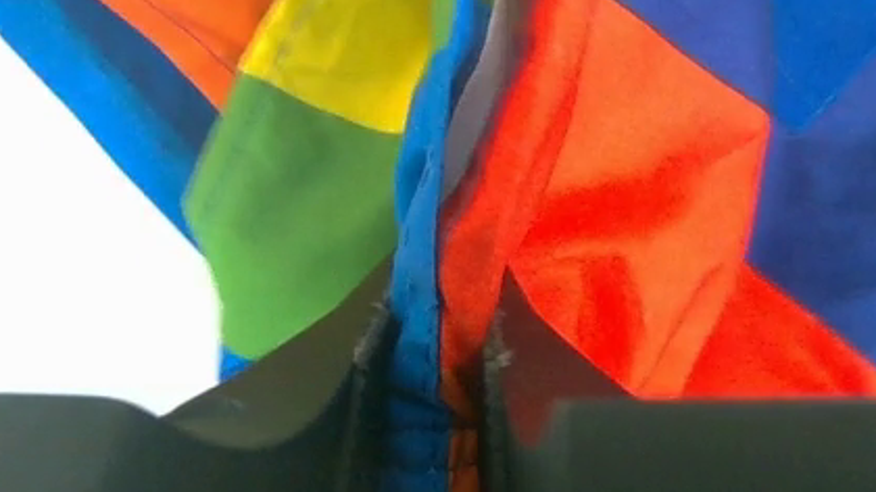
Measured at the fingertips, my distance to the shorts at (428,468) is 0.056 meters.
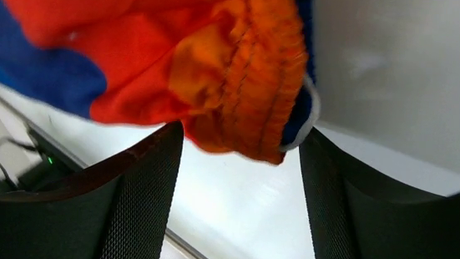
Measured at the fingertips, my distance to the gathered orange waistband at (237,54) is 0.045 meters.
